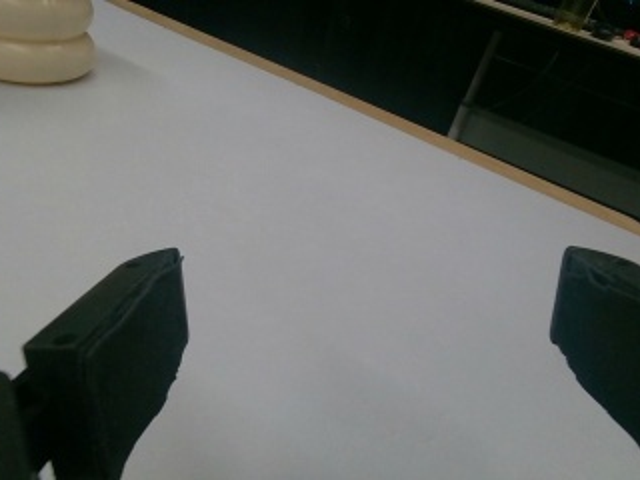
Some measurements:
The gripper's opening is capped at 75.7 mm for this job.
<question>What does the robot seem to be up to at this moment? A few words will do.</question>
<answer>No clear task; gripper open over table</answer>
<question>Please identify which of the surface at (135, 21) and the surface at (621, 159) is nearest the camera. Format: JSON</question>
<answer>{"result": "surface at (135, 21)"}</answer>
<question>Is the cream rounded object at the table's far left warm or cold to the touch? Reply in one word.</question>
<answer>Unknown</answer>
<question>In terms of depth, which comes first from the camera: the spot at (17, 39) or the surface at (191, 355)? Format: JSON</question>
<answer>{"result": "surface at (191, 355)"}</answer>
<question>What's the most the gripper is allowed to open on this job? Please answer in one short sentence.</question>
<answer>The gripper may open to at most 75.7 mm.</answer>
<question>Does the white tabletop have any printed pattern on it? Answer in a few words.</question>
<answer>No, it looks plain</answer>
